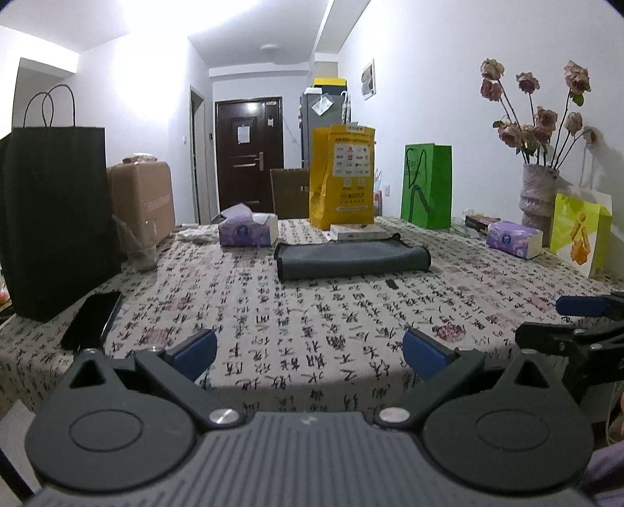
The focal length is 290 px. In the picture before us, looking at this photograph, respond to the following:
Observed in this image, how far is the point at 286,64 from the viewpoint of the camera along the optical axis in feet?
13.320

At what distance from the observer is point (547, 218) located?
0.625m

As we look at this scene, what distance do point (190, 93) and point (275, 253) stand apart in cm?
366.7

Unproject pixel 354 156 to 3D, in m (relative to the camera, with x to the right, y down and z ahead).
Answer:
(0.123, -0.288, 0.770)

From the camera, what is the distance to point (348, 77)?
2.926 meters

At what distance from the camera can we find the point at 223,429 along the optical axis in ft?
0.180

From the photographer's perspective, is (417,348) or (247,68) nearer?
(417,348)

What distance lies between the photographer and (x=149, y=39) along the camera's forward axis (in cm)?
215.2

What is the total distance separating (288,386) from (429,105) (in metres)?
1.693

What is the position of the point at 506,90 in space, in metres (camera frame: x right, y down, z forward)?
(0.768, -0.668, 0.806)

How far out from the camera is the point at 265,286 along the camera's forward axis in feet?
1.583

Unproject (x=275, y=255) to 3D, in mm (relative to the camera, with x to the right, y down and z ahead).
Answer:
(-71, -10, 588)

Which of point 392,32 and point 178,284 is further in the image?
point 392,32

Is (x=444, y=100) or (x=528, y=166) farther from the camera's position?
(x=444, y=100)

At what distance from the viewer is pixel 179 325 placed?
35.8 cm

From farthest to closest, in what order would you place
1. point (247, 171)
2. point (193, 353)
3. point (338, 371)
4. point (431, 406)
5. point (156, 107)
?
point (247, 171)
point (156, 107)
point (338, 371)
point (193, 353)
point (431, 406)

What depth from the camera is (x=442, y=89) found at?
1240mm

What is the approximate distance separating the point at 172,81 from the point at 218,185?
7.681 ft

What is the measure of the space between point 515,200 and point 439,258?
62.7 cm

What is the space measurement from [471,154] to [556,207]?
65.5 centimetres

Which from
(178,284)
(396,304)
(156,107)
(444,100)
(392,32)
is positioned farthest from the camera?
(156,107)

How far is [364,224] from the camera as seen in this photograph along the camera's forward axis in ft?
2.656

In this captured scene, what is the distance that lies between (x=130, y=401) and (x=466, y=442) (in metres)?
0.078
